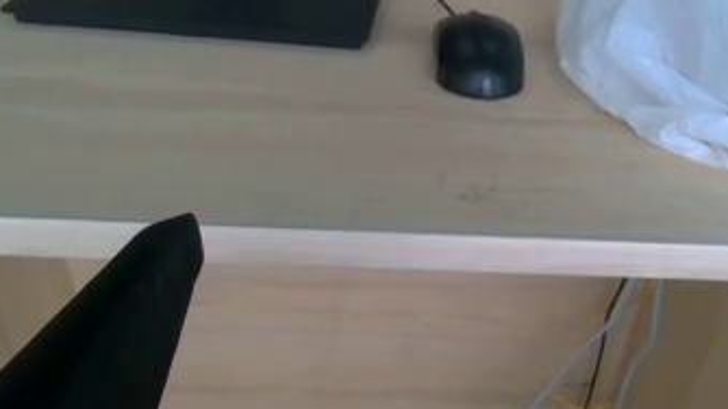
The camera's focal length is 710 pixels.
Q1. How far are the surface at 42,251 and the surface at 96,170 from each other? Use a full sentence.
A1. The direct distance between the surface at 42,251 and the surface at 96,170 works out to 4.5 centimetres.

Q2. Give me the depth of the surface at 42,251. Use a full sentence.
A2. The range from the camera to the surface at 42,251 is 29.3 centimetres.

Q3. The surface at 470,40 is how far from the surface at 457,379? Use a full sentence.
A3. From the surface at 457,379 to the surface at 470,40 it is 67.0 centimetres.

